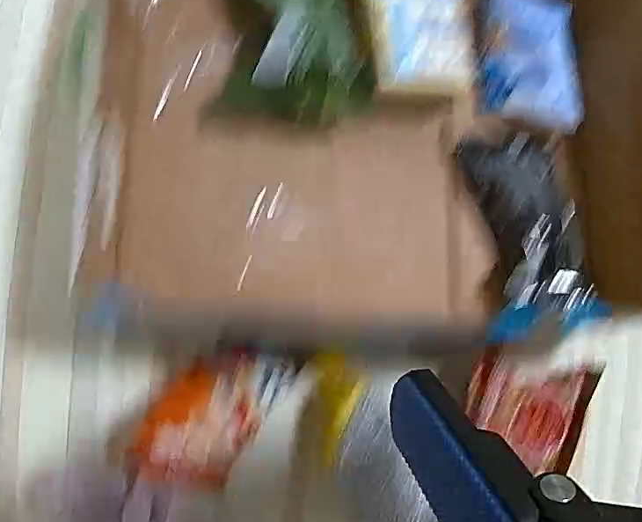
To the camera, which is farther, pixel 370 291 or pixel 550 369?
pixel 550 369

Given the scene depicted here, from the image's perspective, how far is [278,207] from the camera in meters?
0.303

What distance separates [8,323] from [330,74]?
0.222 metres

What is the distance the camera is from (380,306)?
1.030 ft

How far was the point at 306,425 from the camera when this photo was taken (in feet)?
0.993

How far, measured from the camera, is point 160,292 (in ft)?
0.911

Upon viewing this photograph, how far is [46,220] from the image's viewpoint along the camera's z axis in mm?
271

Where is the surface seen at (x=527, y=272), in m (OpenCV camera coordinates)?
(0.129, 0.009, 0.320)

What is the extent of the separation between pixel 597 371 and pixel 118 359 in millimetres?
307

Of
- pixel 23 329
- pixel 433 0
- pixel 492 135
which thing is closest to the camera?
pixel 23 329

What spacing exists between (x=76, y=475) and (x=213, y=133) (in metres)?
0.209

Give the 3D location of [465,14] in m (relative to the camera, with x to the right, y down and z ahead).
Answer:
(0.115, -0.173, 0.358)

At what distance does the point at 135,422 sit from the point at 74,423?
3.4 cm

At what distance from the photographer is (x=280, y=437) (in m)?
0.297

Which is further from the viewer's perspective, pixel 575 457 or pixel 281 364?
pixel 575 457

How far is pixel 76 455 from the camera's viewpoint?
10.31 inches

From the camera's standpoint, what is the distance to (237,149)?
30.0 cm

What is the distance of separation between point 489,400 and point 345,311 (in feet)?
0.346

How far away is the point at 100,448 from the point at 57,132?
0.600ft

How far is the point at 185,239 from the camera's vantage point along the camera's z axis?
0.936ft

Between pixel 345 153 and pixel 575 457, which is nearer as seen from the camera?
pixel 345 153

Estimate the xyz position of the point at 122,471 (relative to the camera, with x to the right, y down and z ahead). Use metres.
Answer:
(-0.103, 0.118, 0.268)

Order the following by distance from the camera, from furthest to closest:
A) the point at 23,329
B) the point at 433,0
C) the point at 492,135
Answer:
the point at 492,135
the point at 433,0
the point at 23,329
